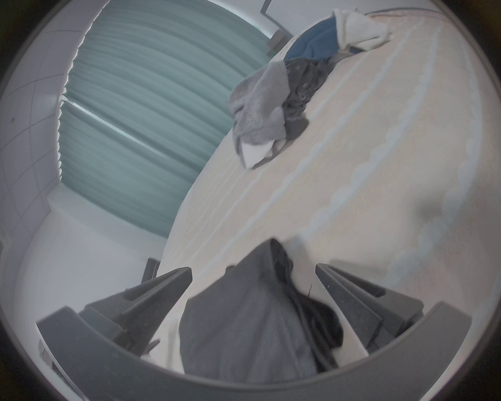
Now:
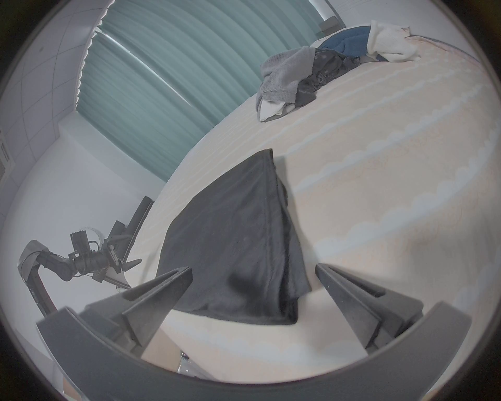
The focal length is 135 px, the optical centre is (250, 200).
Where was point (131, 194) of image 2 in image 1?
[133, 259]
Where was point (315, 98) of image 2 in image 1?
[308, 122]
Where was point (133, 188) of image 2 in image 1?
[135, 252]
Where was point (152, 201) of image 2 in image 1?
[157, 262]
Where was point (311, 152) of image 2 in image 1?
[357, 230]
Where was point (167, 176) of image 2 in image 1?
[166, 232]
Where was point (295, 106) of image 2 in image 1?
[287, 140]
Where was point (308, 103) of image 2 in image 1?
[303, 131]
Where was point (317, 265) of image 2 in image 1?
on the gripper
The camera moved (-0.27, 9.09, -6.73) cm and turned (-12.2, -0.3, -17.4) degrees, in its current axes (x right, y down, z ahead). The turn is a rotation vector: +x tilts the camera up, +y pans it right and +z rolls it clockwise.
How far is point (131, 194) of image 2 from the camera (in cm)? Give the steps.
Match in image 1: (133, 259)
Lens distortion: too large to triangulate
Depth ≈ 200.6 cm
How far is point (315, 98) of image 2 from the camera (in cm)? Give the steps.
Match in image 1: (308, 122)
Lens distortion: too large to triangulate
Depth ≈ 23.8 cm
